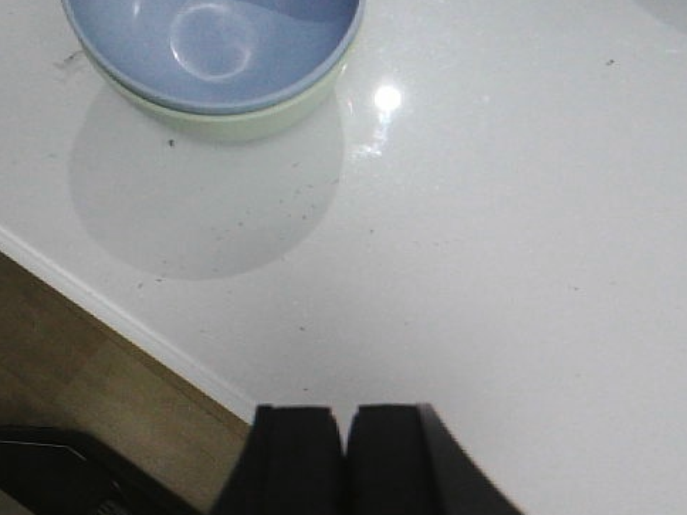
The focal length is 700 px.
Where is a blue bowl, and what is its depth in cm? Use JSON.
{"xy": [209, 30], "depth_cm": 37.1}
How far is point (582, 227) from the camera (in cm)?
35.9
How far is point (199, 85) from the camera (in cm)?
35.9
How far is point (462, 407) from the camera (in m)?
0.33
